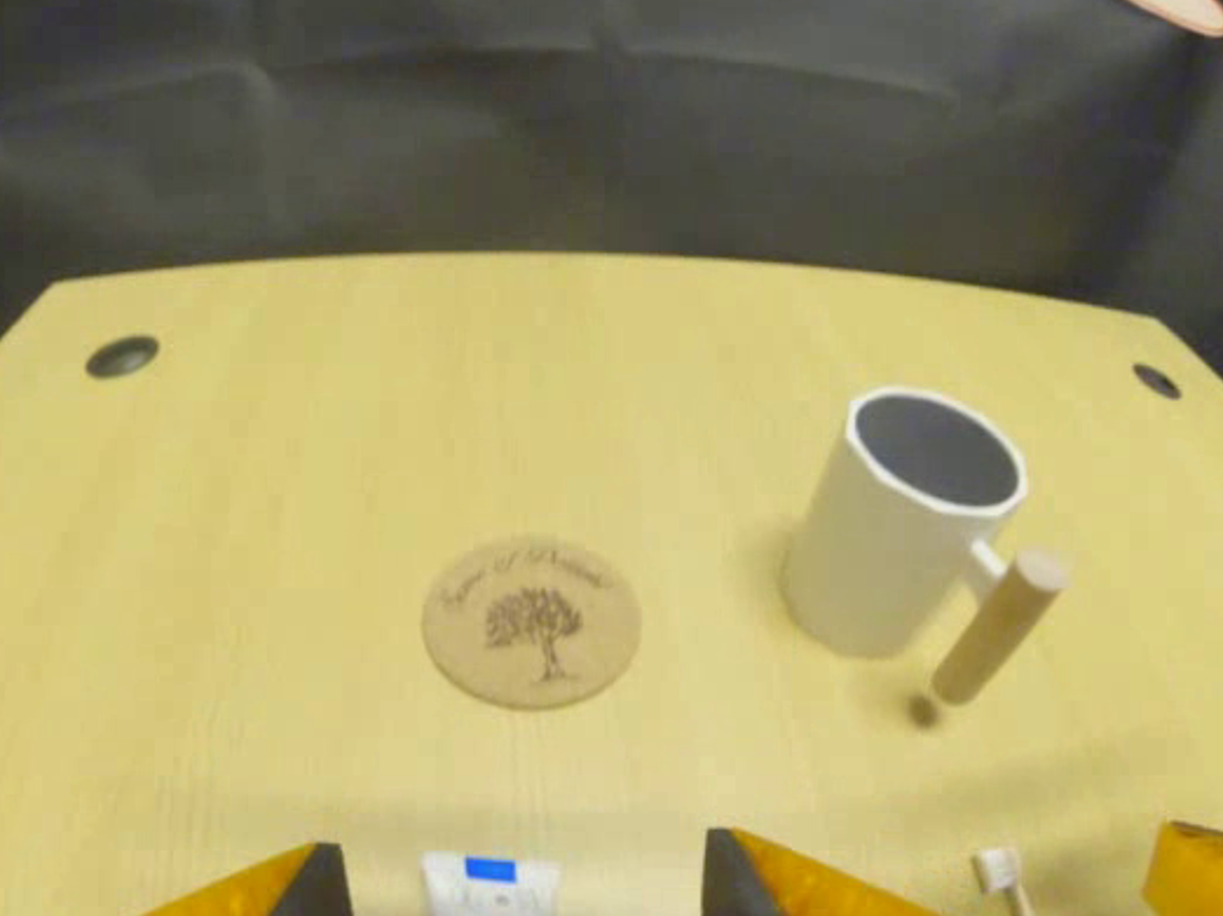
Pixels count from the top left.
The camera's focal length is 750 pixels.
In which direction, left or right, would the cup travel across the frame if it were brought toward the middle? Left
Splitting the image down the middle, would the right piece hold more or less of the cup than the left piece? More
